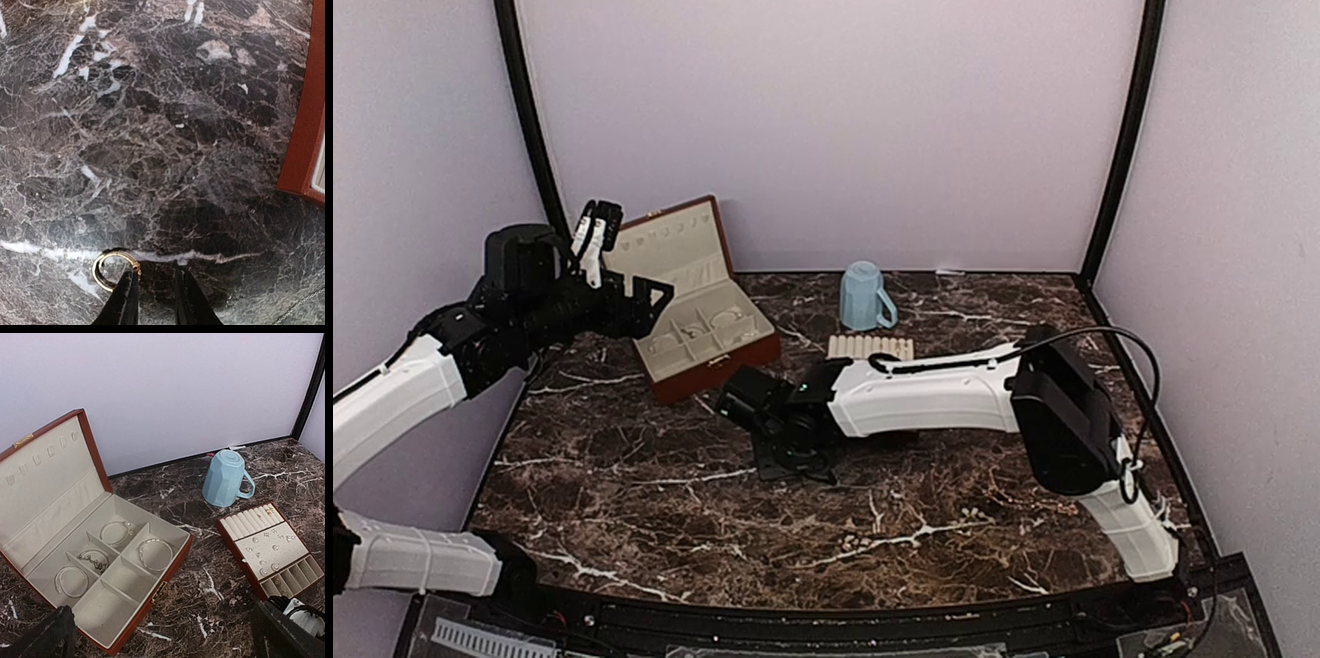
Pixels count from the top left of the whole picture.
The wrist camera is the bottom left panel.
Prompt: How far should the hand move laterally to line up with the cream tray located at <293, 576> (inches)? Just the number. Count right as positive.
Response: +9.8

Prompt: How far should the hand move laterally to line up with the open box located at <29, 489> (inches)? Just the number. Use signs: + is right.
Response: -7.7

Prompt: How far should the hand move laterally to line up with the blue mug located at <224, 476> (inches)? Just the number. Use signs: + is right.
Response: +5.0

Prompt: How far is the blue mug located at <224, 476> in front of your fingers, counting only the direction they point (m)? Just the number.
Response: 0.370

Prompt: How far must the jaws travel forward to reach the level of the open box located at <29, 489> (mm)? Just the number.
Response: 222

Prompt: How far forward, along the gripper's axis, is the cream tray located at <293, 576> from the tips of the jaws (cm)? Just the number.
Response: 21.3

